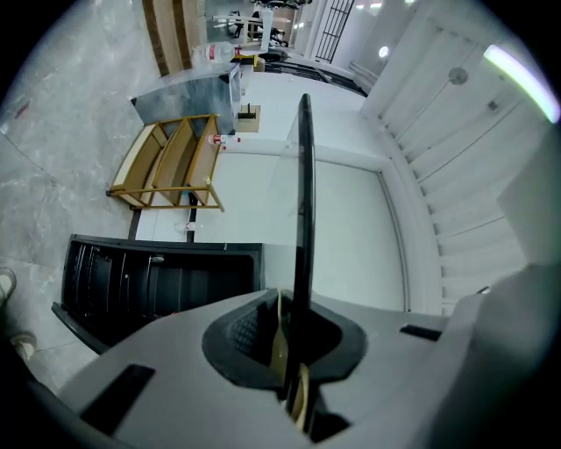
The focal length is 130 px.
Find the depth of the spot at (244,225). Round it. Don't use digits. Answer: One hundred six centimetres
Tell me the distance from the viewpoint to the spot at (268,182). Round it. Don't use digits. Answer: One hundred twenty-one centimetres
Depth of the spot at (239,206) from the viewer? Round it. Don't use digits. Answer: One hundred ten centimetres
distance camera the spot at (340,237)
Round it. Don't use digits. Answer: One hundred sixteen centimetres
